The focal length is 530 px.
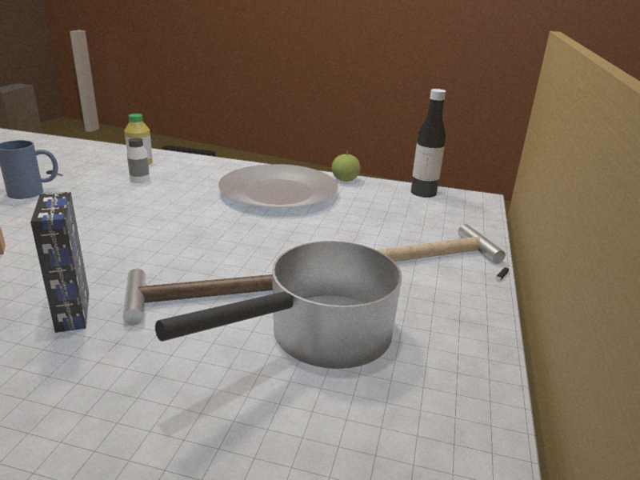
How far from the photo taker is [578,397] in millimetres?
523

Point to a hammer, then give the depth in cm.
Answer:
[184, 291], 77.1 cm

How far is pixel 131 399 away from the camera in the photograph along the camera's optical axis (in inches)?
23.70

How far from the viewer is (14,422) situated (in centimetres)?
56.4

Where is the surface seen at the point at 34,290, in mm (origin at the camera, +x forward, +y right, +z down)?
(790, -427, 75)

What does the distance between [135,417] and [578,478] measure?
1.476 feet

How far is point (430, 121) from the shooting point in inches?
44.45

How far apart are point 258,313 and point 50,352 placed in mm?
283

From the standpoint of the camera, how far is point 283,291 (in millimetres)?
647

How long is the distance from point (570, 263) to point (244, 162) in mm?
896

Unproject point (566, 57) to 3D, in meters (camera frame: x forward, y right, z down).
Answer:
(0.856, 0.399, -0.296)

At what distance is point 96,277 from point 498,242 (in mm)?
716

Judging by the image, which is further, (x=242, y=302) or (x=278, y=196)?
(x=278, y=196)

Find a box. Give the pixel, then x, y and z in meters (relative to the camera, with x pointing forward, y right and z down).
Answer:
(61, 260), at (0.660, -0.323, 0.025)

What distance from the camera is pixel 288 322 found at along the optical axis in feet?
2.169

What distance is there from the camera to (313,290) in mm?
796

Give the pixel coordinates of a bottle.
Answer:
(430, 149)

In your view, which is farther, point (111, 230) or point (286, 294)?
point (111, 230)

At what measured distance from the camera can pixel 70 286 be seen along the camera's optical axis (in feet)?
2.228

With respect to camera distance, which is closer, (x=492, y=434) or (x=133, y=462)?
(x=133, y=462)
